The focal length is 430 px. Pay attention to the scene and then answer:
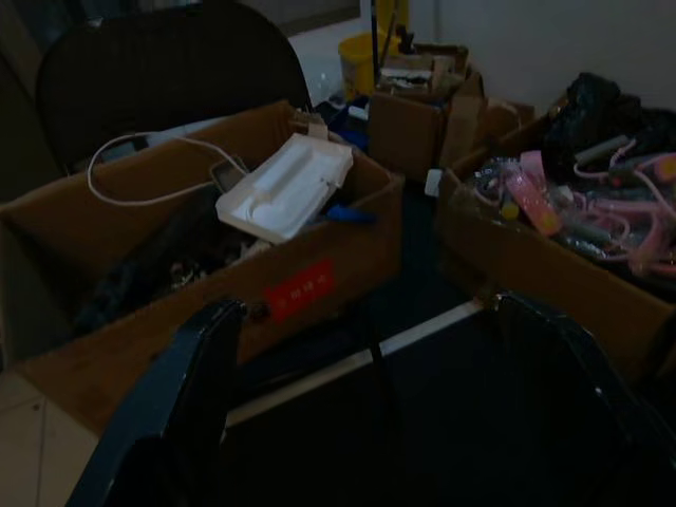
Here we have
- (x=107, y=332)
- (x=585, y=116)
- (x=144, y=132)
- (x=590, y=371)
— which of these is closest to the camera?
(x=590, y=371)

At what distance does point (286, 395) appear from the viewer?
95.8 centimetres

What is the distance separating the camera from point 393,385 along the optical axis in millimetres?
938

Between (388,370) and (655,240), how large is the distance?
55.6cm

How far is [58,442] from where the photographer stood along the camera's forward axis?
95.6 cm

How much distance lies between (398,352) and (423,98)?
71.3 centimetres

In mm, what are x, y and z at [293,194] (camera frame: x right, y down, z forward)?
(-62, -73, 552)

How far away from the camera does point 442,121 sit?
3.970ft

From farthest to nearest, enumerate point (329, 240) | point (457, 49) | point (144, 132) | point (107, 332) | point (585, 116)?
point (457, 49), point (585, 116), point (144, 132), point (329, 240), point (107, 332)

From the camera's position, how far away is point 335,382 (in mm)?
963

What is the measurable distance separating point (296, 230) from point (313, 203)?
0.054 m

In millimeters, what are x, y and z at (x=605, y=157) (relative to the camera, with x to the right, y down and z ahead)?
(518, -184, 840)

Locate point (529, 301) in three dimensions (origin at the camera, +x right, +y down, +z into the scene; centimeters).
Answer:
(4.5, 1.2, 10.3)

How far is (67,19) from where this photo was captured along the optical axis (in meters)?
1.059

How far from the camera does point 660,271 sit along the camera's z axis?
2.256 ft

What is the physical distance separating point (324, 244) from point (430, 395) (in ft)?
1.744

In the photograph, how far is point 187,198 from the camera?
0.693 meters

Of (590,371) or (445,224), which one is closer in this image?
(590,371)

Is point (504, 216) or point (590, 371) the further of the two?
point (504, 216)

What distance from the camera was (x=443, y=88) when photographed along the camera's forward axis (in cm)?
121.4

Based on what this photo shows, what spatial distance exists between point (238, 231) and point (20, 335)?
0.894ft

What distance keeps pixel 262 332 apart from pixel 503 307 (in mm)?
489

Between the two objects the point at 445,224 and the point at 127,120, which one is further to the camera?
the point at 445,224
